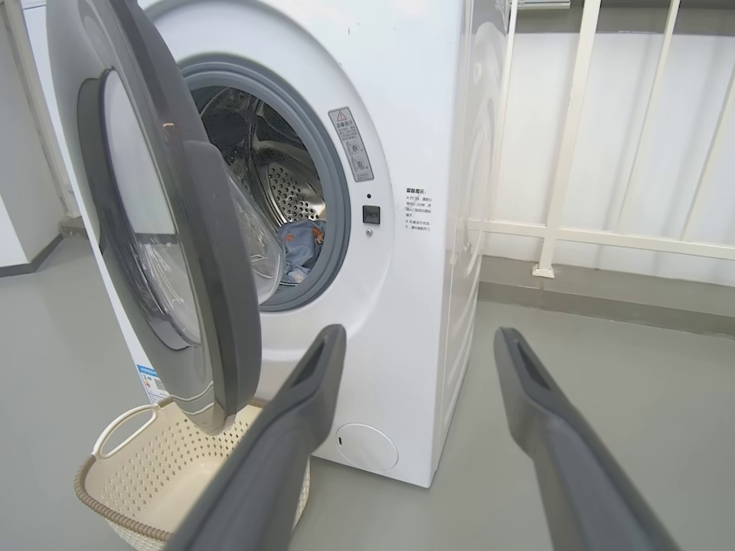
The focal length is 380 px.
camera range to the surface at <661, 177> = 92.2 cm.
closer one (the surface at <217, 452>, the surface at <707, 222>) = The surface at <217, 452>.
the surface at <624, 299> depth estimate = 95.7 cm.
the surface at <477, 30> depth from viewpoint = 37.4 cm.
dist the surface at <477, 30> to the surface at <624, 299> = 88.9 cm.
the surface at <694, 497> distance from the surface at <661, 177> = 79.4 cm.
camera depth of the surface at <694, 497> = 50.5 cm.
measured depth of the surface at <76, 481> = 50.5 cm.
